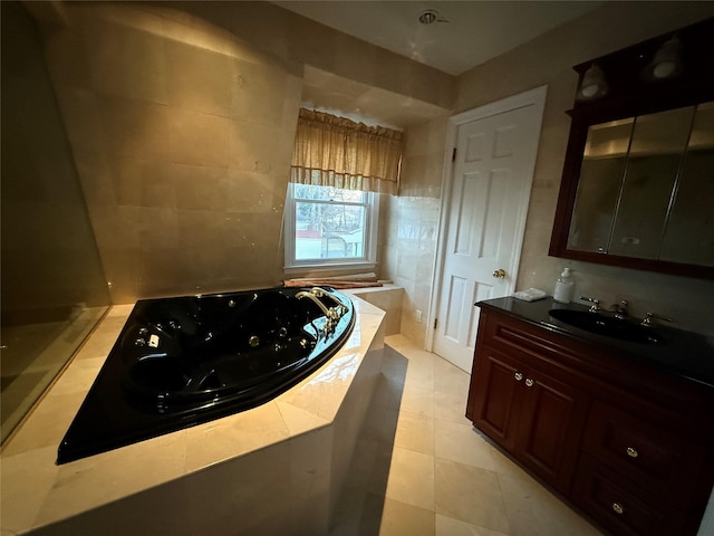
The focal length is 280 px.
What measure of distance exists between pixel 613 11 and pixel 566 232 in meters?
1.12

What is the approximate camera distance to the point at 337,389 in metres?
1.09

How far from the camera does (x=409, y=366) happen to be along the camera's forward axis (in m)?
2.36

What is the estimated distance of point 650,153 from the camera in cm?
131

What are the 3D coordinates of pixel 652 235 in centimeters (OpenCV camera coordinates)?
(140, -16, 132)

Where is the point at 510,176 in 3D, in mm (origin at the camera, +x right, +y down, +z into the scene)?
(1057, -626, 1917)

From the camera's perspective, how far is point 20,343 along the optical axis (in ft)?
3.75

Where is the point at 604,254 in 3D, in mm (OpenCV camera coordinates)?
(1304, -74, 1469)

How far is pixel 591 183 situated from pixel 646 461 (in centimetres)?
128

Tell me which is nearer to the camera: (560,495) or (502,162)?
(560,495)

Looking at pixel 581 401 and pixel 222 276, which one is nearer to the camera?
pixel 581 401

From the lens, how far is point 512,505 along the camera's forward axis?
1254 millimetres

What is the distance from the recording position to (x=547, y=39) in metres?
1.67

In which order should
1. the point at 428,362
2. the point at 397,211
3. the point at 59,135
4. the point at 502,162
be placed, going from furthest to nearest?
the point at 397,211
the point at 428,362
the point at 502,162
the point at 59,135

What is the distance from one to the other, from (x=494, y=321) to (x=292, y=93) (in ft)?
5.90

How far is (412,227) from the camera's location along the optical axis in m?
2.76

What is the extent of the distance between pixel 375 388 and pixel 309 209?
66.0 inches

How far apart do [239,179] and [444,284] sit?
5.99ft

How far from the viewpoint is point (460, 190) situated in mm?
2271

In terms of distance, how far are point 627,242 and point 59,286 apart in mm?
2909

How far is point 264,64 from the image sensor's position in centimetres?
162

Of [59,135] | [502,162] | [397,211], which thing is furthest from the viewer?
[397,211]

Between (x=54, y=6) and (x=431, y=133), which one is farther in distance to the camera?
(x=431, y=133)
